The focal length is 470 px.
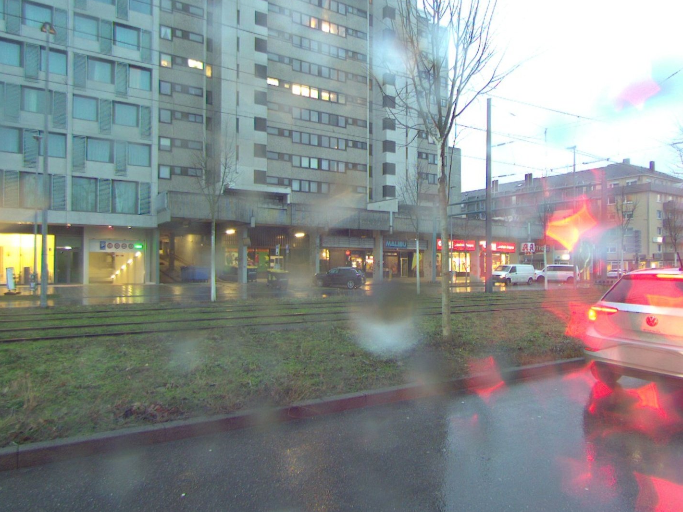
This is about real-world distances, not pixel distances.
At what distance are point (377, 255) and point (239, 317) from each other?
3809 cm

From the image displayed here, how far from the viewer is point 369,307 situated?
13.5 metres

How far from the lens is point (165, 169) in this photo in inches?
1863

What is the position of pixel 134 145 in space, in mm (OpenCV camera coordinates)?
(-16161, -8282, 35874)

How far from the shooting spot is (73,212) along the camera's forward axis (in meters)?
32.0

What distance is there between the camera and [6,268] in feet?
85.1

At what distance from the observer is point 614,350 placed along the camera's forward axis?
5461mm

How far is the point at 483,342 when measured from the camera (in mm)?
7539

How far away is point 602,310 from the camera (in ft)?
18.7

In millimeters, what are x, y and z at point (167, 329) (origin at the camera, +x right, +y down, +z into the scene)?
(-3222, 1309, 8545)

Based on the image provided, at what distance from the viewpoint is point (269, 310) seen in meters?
12.1

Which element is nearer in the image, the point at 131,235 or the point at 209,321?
the point at 209,321

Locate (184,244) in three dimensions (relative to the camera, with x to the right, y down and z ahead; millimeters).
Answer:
(-18191, -1239, 53758)

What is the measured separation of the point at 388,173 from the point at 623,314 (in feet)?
184

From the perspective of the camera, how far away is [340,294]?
19.7m

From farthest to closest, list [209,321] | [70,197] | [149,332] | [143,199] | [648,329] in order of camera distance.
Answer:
[143,199] > [70,197] > [209,321] > [149,332] > [648,329]

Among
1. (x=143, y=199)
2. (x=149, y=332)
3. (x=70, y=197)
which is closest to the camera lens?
(x=149, y=332)

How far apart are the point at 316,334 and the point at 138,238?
32.7 meters

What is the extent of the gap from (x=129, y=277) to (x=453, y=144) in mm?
40791

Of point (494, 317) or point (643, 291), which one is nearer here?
point (643, 291)

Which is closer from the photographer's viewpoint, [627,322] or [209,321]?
[627,322]

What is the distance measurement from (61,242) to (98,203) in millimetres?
4120

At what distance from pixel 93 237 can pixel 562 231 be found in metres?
55.2
